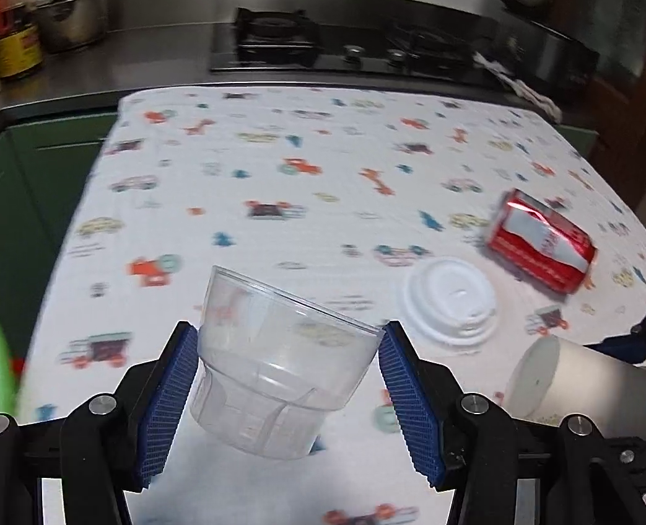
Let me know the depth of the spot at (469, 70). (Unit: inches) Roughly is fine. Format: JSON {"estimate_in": 35}
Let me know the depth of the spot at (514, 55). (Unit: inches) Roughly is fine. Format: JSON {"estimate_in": 34}
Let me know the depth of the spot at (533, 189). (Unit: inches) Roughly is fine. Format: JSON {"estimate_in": 18}
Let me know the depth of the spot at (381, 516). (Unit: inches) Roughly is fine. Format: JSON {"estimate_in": 8}
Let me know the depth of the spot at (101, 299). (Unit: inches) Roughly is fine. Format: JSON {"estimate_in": 11}
